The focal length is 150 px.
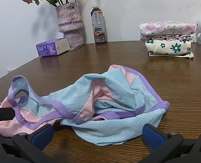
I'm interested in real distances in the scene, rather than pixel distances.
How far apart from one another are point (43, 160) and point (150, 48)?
428mm

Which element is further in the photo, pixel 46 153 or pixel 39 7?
pixel 39 7

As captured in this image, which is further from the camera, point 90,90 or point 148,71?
point 148,71

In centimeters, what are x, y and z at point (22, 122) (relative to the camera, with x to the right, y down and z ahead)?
(-12.7, 6.6, 20.9)

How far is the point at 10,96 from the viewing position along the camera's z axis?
230mm

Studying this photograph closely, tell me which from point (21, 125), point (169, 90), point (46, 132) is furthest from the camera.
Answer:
point (169, 90)

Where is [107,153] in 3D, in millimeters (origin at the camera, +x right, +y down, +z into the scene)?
(8, 81, 151)

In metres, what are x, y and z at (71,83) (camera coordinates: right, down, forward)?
(-0.068, 0.004, 0.342)

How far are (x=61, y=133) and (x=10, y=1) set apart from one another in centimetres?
122.0

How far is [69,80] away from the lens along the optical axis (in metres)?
0.356

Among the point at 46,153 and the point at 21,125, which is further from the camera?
the point at 21,125

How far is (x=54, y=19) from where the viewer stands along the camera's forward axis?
843 millimetres

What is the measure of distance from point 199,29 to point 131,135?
25.26 inches

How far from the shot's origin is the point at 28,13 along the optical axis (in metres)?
0.892

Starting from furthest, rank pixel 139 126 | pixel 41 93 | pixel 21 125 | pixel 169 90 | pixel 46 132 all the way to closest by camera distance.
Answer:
pixel 41 93 → pixel 169 90 → pixel 21 125 → pixel 139 126 → pixel 46 132

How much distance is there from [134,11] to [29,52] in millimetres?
832

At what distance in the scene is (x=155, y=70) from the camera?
33.8 centimetres

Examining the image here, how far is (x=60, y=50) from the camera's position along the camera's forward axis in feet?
2.130

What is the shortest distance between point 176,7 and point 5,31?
1.295 meters

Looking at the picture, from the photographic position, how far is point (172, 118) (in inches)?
7.23

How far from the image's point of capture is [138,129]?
15.6cm

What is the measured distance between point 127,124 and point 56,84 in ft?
0.793

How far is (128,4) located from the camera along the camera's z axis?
0.656 meters
